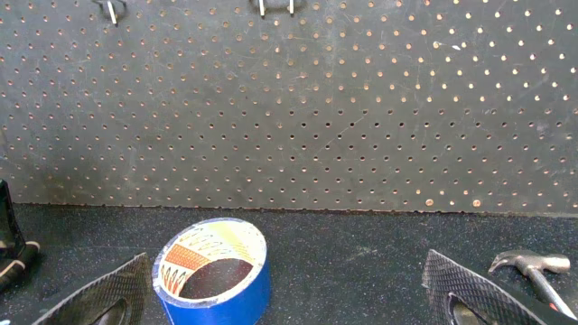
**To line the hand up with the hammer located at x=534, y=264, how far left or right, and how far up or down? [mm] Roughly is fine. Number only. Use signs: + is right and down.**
(+217, +128)

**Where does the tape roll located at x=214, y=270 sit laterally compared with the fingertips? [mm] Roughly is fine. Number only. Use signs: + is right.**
-74

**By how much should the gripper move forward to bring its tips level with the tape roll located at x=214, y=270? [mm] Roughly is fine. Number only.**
131

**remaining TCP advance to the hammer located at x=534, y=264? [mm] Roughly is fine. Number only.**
119

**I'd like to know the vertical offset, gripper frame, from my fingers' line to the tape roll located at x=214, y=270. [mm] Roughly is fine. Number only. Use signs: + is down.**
+153

